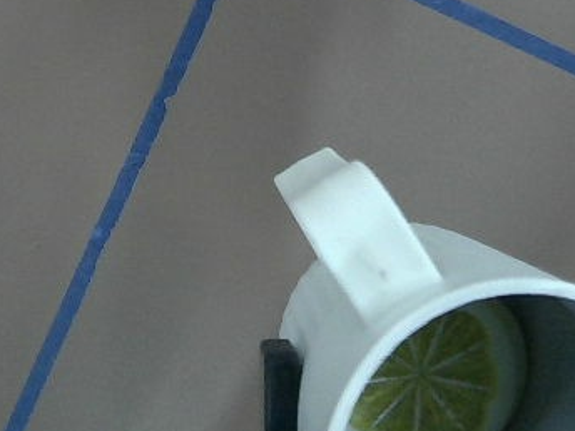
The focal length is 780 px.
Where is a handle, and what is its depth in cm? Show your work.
Position in the image: (355, 229)
Edge pixels: (316, 255), (395, 205)
Size in the image = √((395 - 316)² + (255 - 205)²) = 93 px
Physical size ≈ 2.2 cm
Depth = focal length × physical size / size in the image = 780 × 2.2 / 93 = 18.5 cm
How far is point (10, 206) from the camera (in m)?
0.409
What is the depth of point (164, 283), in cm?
42.5
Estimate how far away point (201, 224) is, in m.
0.418
